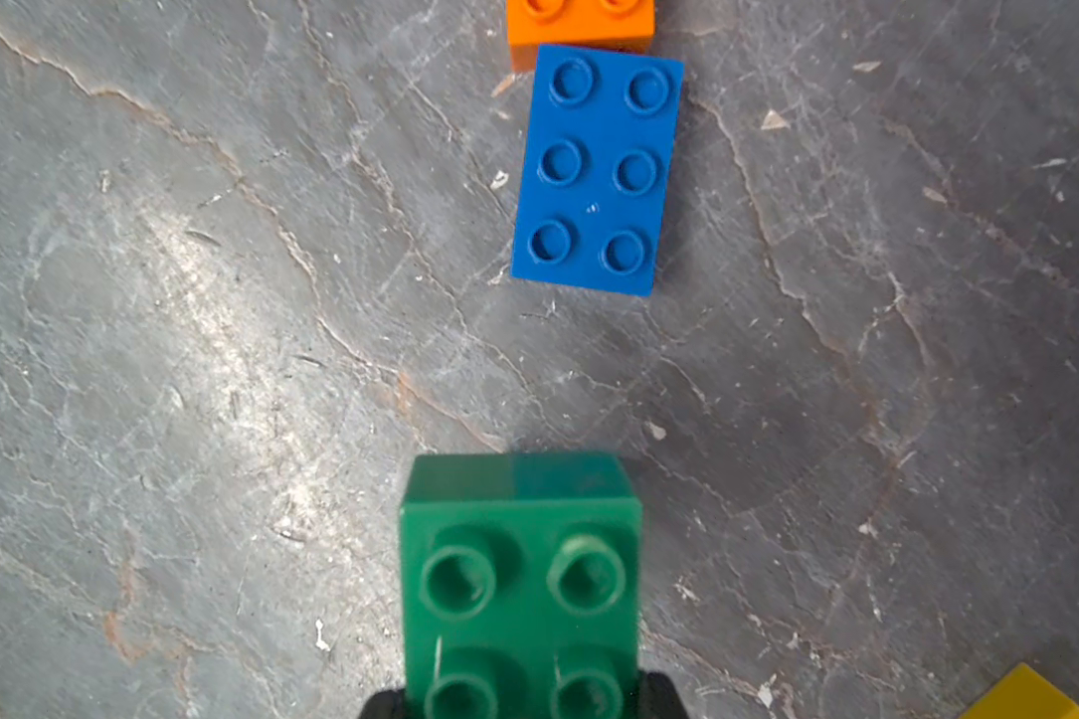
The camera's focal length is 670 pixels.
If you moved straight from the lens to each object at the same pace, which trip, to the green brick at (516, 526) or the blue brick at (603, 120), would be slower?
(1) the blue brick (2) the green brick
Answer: 1
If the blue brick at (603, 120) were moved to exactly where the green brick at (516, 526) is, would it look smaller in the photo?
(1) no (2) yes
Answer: 1
